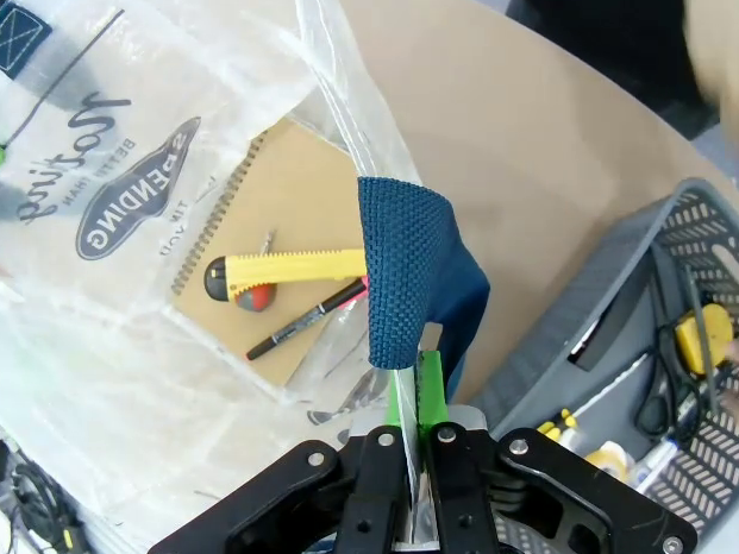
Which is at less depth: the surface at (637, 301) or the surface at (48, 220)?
The surface at (637, 301) is closest.
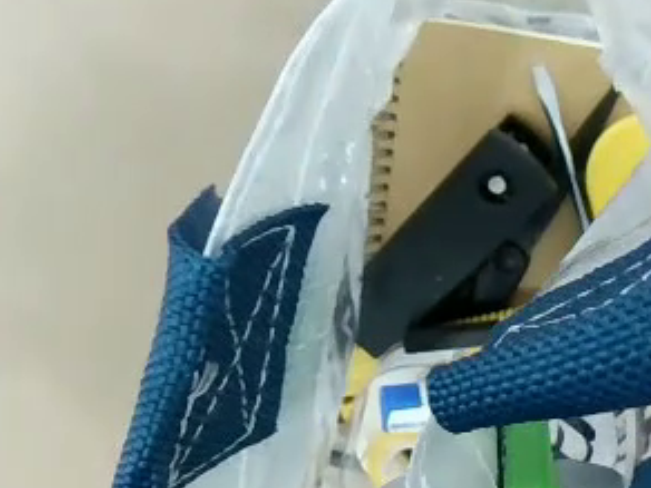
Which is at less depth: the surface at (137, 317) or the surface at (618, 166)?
The surface at (618, 166) is closest.
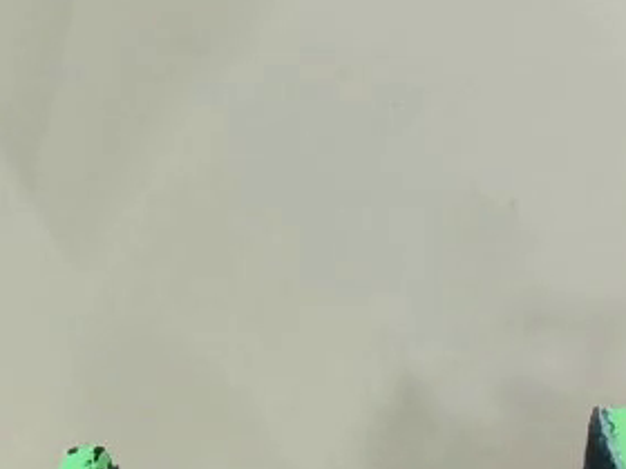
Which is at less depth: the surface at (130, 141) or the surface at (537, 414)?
The surface at (537, 414) is closest.
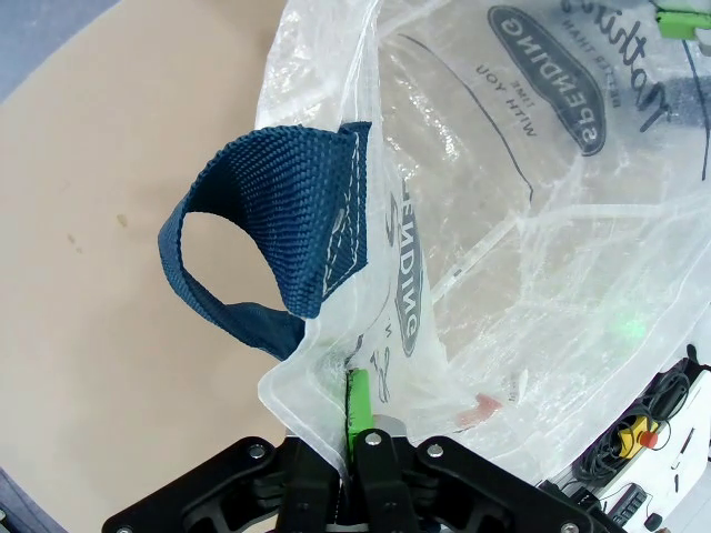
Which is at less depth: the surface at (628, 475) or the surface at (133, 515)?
The surface at (133, 515) is closest.
